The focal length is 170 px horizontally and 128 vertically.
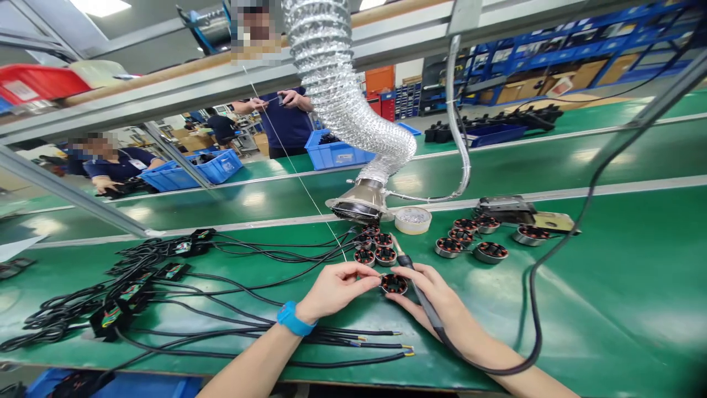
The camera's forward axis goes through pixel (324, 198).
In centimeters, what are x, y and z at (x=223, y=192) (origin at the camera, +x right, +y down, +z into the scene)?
(-62.5, -4.7, 106.9)

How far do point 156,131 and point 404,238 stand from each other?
1.117 meters

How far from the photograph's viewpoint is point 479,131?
2.737ft

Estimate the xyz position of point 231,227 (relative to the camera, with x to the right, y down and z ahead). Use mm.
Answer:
(-345, 141, 643)

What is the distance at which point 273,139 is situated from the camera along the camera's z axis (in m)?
1.271

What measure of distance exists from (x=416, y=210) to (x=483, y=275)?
21.0 centimetres

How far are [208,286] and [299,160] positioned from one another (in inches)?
40.28

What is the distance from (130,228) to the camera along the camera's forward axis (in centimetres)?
68.0

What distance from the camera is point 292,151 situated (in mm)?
1171

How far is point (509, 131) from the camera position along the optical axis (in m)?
0.764

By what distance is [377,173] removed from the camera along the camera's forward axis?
457mm

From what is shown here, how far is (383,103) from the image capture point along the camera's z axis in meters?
3.484

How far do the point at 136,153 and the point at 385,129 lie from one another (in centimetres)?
202.2

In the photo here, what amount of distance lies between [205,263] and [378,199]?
552 mm

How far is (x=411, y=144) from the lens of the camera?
0.383 metres

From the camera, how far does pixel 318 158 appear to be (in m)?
0.870

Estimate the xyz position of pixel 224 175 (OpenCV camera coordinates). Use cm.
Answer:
(-63.1, -19.6, 109.3)
